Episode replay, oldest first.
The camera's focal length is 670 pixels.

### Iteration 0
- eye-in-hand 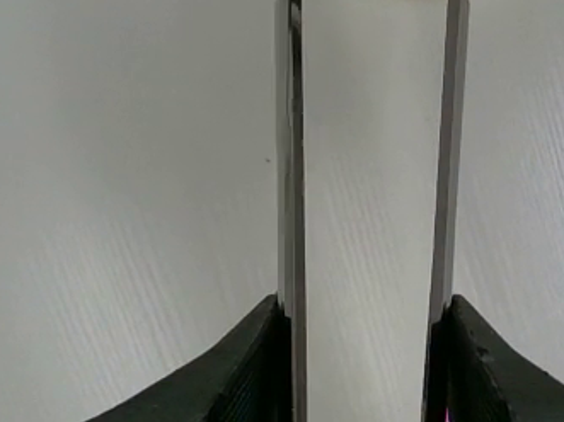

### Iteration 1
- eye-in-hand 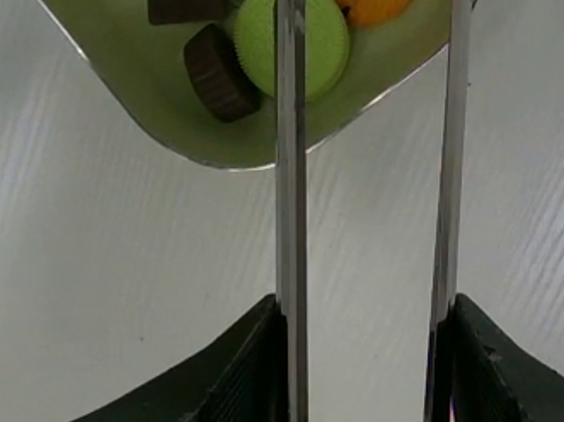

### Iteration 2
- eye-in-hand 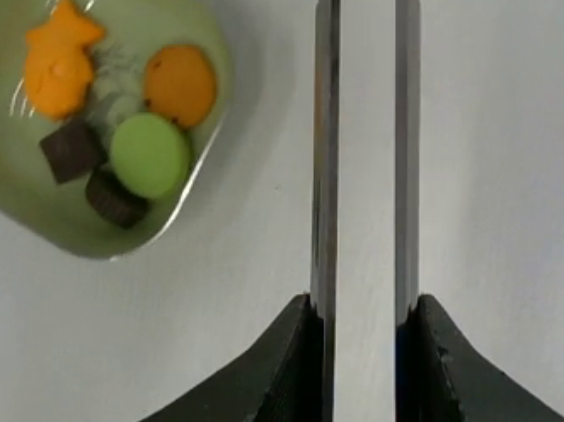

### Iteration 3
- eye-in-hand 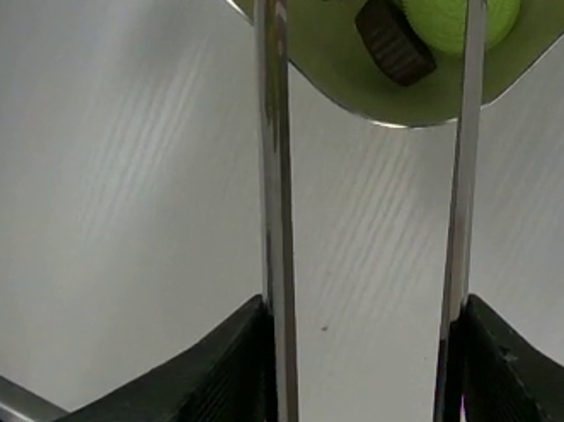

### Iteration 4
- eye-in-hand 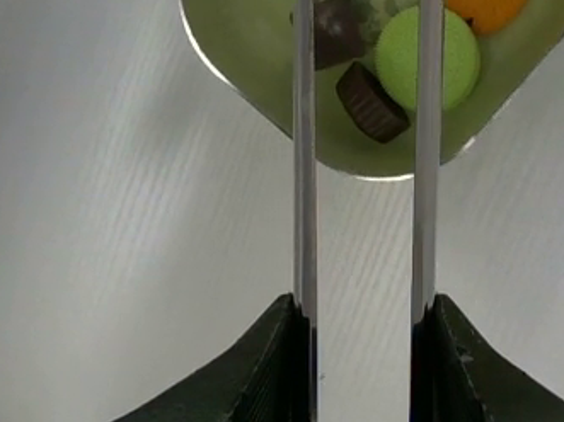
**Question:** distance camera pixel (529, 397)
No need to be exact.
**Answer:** 0.09 m

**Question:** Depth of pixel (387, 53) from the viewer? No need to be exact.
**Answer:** 0.27 m

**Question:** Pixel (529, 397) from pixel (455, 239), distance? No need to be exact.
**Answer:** 0.21 m

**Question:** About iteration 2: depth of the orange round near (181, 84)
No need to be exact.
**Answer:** 0.35 m

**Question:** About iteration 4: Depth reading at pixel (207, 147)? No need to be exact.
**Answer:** 0.32 m

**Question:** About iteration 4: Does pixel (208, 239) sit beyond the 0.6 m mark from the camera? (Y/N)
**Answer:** N

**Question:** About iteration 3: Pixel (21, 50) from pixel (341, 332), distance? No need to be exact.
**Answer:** 0.19 m

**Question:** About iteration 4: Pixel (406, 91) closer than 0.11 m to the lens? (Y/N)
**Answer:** N

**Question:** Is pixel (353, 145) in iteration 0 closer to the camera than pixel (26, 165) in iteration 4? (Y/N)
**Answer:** Y

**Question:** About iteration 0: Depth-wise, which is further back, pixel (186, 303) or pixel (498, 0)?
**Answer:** pixel (186, 303)

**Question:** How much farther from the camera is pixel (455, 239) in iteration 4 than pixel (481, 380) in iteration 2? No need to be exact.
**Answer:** 0.19 m

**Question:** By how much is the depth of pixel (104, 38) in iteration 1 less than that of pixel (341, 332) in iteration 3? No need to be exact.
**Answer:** 0.04 m

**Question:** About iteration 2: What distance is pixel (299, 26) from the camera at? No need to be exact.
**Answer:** 0.34 m

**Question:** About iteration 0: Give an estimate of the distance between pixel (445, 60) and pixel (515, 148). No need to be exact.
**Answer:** 0.05 m

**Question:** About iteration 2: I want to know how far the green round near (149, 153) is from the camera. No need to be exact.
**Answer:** 0.35 m

